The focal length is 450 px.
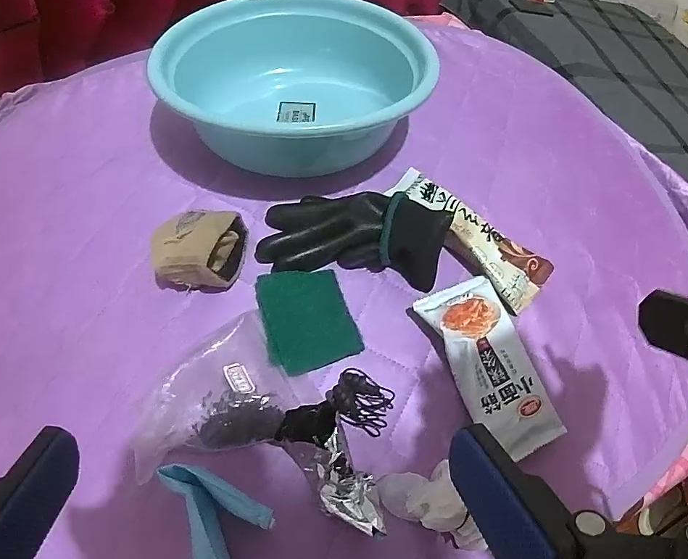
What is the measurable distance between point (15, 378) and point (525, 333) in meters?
0.410

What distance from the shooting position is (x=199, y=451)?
0.272 m

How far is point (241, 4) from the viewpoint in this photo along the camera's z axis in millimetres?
432

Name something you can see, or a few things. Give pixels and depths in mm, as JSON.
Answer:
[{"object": "table", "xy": [37, 264], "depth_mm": 327}]

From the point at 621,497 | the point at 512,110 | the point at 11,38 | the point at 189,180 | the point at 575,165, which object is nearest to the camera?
the point at 621,497

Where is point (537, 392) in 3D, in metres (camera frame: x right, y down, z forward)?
(0.145, 0.079, 0.299)

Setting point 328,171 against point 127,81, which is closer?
point 328,171

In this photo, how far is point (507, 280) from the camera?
34.7 centimetres

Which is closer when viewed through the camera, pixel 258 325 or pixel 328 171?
pixel 258 325

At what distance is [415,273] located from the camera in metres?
0.348

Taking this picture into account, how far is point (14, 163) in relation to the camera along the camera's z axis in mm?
387

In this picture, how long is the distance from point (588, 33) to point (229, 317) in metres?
1.491

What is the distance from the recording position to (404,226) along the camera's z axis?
33.7cm

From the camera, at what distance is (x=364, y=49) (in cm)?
46.0

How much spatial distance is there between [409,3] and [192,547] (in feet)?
4.418

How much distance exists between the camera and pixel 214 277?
316 millimetres

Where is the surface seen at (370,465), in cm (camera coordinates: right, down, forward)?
(2.1, 12.3, 28.1)

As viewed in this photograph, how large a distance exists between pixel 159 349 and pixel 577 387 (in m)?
0.331
